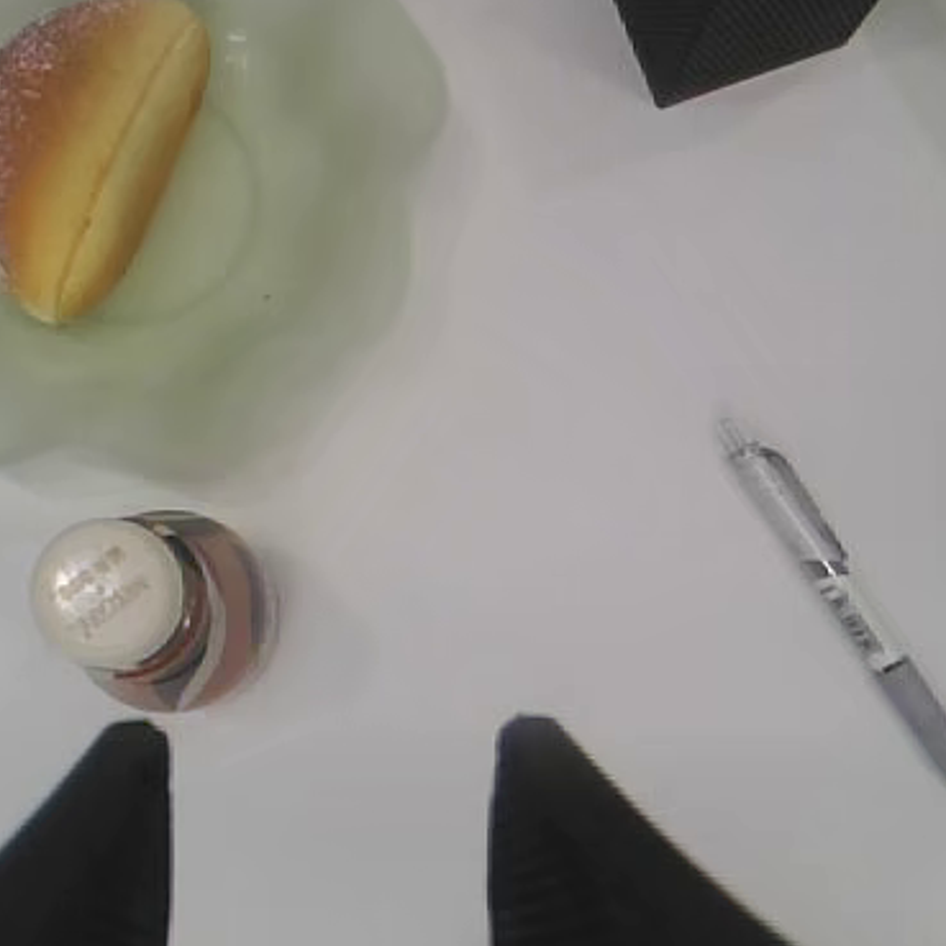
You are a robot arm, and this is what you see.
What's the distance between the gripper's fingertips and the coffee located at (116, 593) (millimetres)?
Estimated at 152 millimetres.
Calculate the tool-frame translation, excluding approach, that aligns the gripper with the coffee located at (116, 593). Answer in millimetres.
Move the gripper 44 millimetres left and 45 millimetres down.
